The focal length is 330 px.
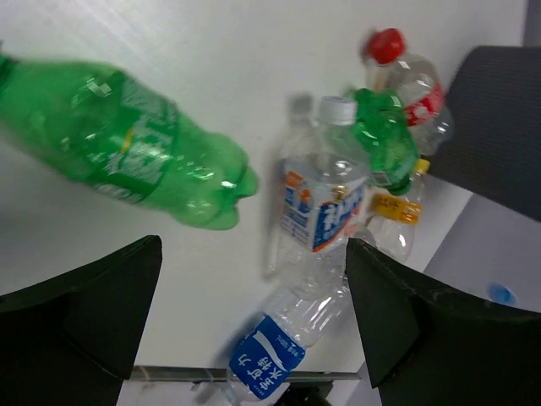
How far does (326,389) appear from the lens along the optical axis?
0.670 m

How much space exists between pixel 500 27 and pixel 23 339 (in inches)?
26.21

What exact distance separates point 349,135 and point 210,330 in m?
0.236

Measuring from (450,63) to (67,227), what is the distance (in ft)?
1.607

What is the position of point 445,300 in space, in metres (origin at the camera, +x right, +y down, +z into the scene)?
(0.043, 0.022, 0.077)

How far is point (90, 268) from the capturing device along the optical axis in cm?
10.3

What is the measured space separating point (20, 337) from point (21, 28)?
6.01 inches

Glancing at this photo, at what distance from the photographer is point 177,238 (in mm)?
265

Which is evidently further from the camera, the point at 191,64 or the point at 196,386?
the point at 196,386

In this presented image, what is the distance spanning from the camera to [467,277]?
79.3cm

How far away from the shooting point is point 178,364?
333 mm

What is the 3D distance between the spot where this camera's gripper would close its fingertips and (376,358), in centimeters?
6.8

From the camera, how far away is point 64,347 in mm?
80

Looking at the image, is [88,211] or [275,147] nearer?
[88,211]

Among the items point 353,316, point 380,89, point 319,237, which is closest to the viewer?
point 319,237

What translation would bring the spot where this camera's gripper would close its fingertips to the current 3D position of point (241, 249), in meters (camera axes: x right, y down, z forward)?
(-0.017, 0.025, 0.173)

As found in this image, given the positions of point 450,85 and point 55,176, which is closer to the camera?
point 55,176

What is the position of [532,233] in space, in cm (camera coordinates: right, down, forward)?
(62.0, 6.2, 75.7)

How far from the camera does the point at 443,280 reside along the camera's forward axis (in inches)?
32.22

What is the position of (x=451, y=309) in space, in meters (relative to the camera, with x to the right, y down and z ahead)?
(0.040, 0.022, 0.070)

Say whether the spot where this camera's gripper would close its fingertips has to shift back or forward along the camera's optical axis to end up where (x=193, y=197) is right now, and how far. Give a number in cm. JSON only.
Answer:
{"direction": "forward", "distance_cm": 3.7}

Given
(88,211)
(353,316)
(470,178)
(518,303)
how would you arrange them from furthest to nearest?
(518,303) → (353,316) → (470,178) → (88,211)

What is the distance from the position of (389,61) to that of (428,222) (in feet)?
1.488

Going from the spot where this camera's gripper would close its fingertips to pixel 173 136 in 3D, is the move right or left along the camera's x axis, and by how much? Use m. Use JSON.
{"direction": "left", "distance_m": 0.040}

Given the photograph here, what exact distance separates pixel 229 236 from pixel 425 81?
242 millimetres

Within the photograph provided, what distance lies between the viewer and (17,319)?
6.5cm

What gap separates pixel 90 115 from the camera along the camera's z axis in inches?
5.74
